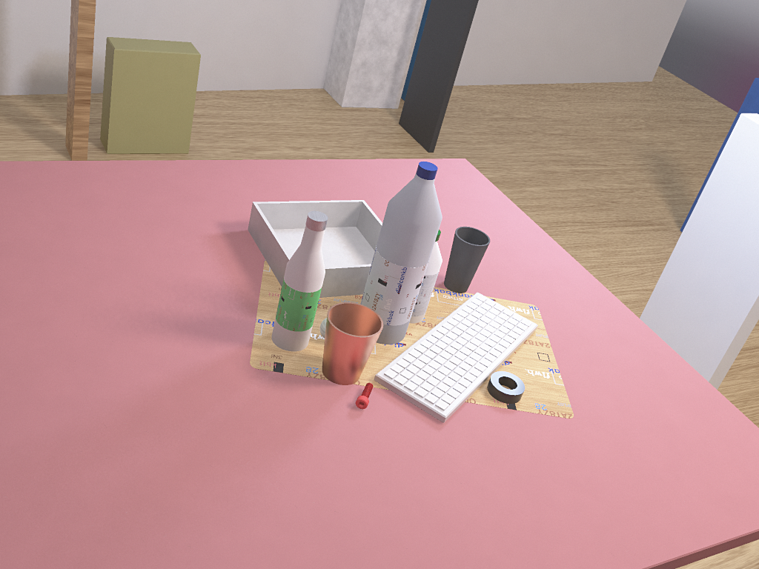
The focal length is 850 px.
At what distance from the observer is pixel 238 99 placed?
4130 mm

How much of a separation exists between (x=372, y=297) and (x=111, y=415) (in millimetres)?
450

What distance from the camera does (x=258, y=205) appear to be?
158.8 cm

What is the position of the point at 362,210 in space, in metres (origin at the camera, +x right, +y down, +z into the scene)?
(-0.033, -0.148, 1.690)

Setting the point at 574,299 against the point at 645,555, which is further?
the point at 574,299

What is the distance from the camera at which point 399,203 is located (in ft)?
4.275

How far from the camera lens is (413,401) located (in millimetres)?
1303

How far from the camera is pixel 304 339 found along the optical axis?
4.405 ft

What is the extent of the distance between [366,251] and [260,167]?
0.356 m

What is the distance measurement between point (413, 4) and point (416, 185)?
315.4 centimetres

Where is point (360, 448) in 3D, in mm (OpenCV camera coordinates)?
(-27, 231, 1202)

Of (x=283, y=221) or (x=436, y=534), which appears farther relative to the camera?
(x=283, y=221)

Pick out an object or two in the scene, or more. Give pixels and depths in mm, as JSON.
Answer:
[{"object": "bottle", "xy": [301, 288], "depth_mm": 1280}, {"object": "cup", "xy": [345, 347], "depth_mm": 1255}]

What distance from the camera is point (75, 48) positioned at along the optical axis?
3.037 meters

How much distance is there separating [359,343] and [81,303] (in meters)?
0.443

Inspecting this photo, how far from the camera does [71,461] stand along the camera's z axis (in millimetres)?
1062

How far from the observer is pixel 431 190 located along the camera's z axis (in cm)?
129.5

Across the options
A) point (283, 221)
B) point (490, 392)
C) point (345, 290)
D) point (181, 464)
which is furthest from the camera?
point (283, 221)
